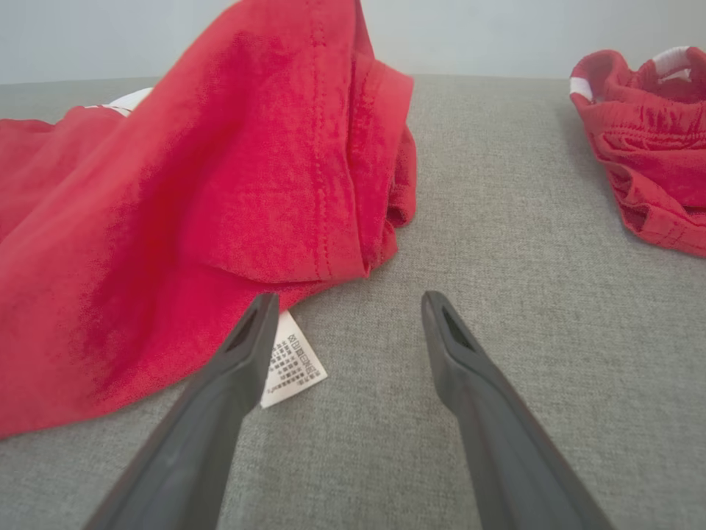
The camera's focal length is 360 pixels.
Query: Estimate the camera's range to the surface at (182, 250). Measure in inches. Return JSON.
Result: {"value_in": 5.1}
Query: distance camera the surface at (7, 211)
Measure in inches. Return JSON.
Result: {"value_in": 7.3}
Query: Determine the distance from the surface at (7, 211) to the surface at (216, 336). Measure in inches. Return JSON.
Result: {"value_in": 6.0}
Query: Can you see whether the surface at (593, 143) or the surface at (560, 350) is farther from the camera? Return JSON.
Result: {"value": "surface at (593, 143)"}
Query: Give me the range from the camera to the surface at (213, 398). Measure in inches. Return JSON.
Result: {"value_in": 2.8}
